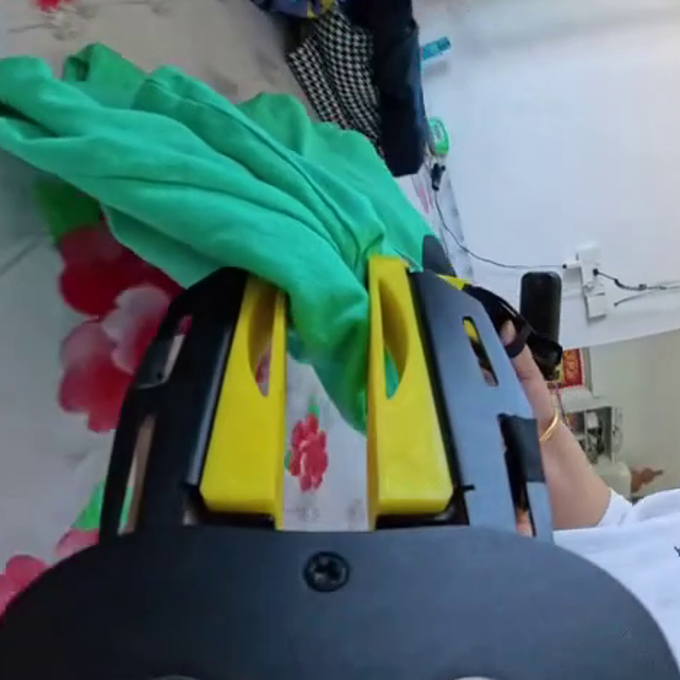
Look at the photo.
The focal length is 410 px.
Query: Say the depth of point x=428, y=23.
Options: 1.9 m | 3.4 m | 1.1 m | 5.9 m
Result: 1.9 m
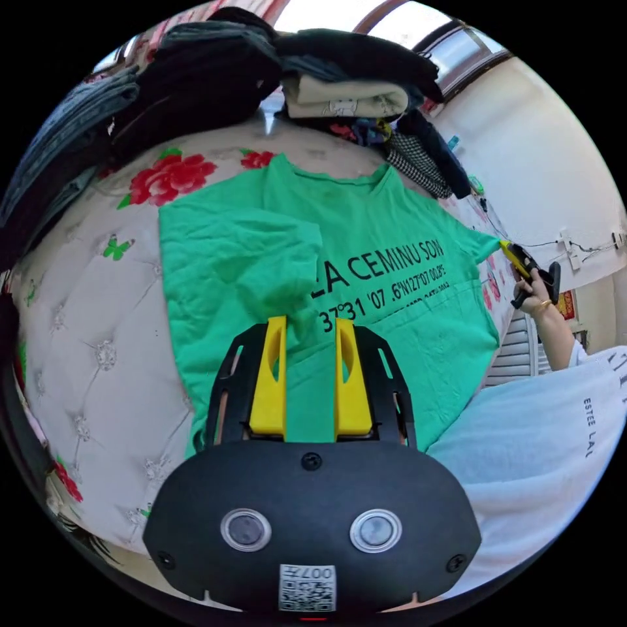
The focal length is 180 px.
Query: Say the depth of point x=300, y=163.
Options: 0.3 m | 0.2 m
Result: 0.3 m
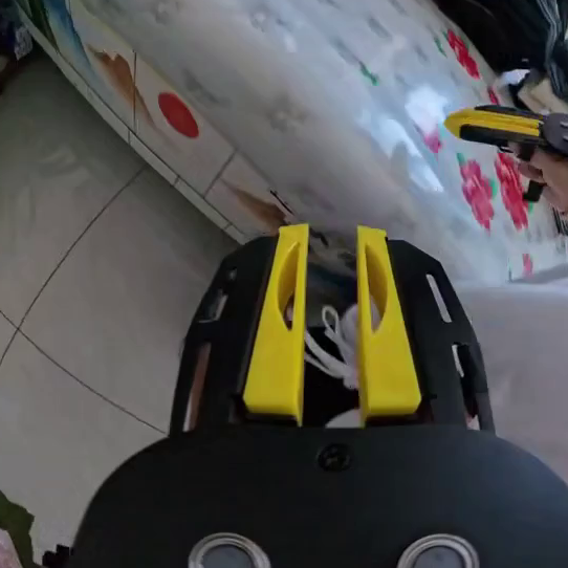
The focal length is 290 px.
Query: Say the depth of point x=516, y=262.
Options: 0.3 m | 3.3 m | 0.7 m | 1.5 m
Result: 0.7 m
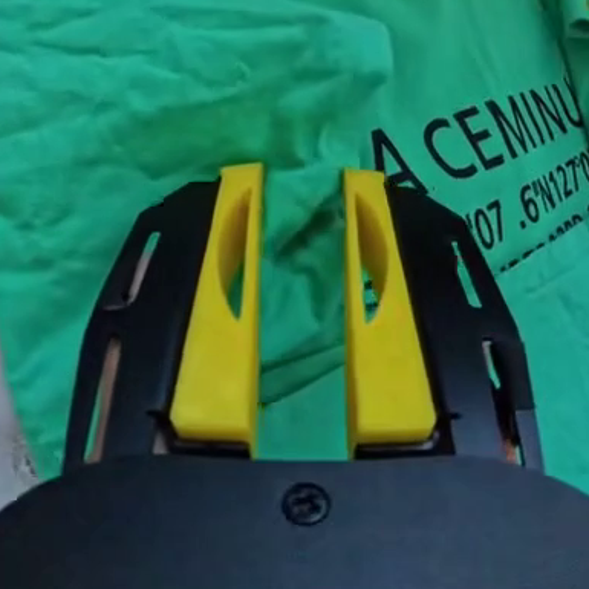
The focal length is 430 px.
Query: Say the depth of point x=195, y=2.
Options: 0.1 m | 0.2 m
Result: 0.2 m
